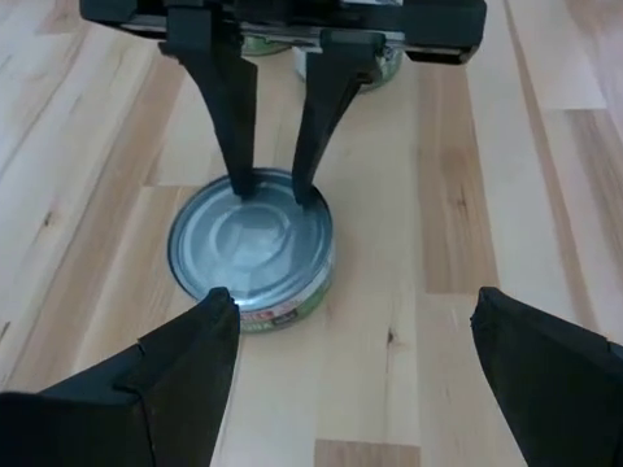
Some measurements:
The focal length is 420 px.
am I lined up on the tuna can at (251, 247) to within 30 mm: nope
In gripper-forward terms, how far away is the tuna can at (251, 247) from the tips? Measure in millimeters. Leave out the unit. 108
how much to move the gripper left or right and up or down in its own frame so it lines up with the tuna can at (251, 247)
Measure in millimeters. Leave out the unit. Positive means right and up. -45, -25
